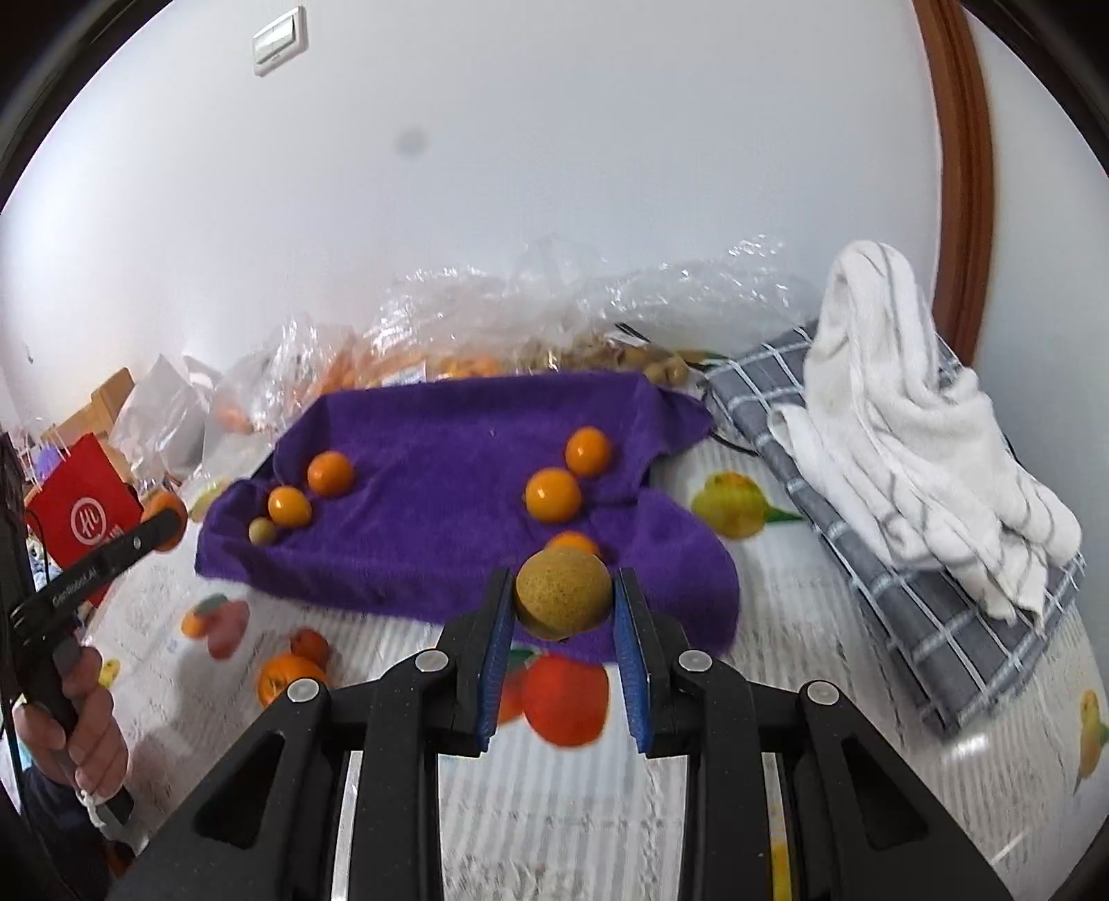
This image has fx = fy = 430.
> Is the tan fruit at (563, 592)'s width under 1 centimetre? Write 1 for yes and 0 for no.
0
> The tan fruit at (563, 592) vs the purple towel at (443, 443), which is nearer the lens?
tan fruit
